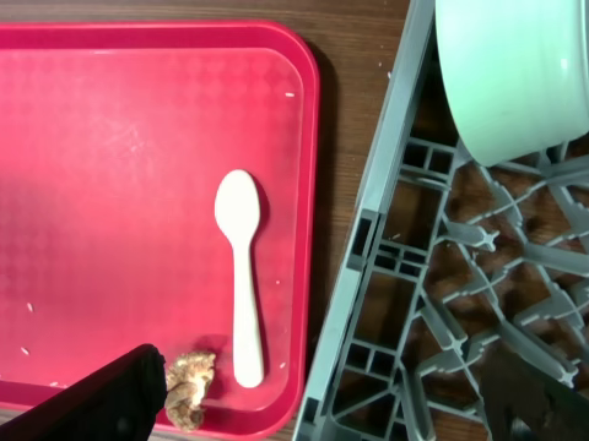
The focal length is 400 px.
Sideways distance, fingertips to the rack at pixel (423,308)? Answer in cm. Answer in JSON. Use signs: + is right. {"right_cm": 6.8}
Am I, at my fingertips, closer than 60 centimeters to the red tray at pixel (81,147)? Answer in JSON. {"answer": true}
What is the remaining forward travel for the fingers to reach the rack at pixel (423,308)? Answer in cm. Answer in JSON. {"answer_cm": 14.9}
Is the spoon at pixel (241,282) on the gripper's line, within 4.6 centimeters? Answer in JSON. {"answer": false}
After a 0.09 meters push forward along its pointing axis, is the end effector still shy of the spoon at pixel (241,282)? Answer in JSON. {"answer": true}
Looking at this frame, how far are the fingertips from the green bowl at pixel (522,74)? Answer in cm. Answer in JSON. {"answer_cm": 13.5}
